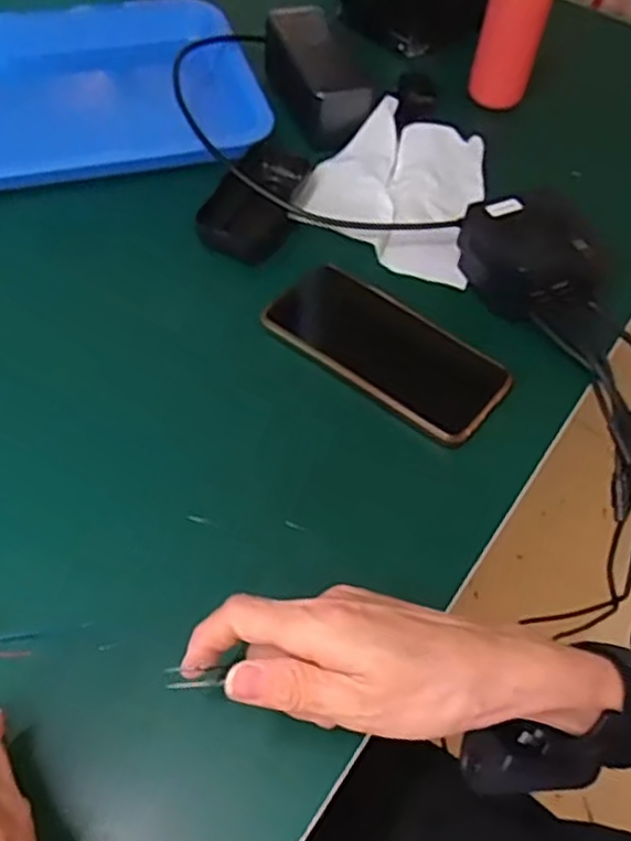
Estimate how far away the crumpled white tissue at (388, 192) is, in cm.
60.0
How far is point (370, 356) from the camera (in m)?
0.507
